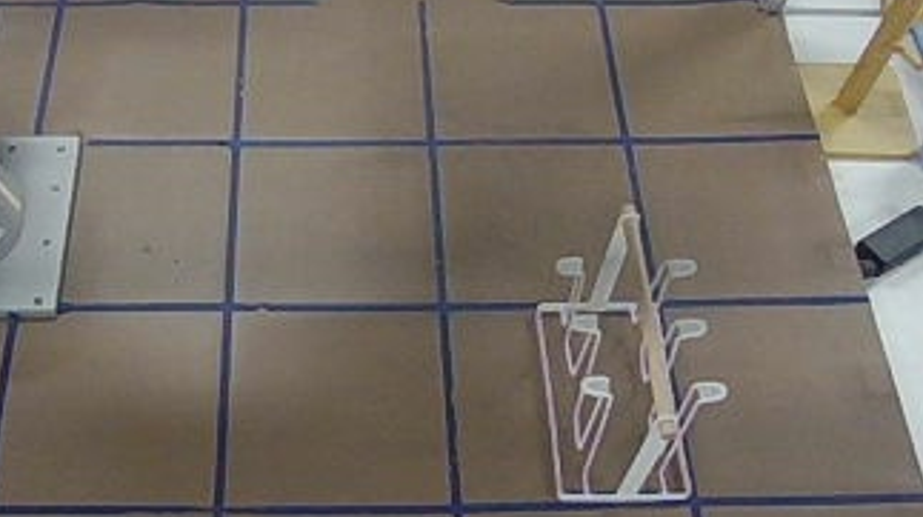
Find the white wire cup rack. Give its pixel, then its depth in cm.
(618, 412), 111.1 cm
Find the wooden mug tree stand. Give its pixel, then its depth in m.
(867, 115), 1.394 m
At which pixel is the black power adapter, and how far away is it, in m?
(921, 227), 1.298 m
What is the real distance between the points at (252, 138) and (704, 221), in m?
0.548
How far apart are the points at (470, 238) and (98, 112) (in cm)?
49.0
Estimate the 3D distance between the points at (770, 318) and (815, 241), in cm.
12.9
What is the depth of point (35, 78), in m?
1.351
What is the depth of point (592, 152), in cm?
128.8
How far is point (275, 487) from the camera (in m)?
1.072
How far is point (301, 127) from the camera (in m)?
1.308
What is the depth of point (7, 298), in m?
1.175
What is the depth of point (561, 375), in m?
1.121
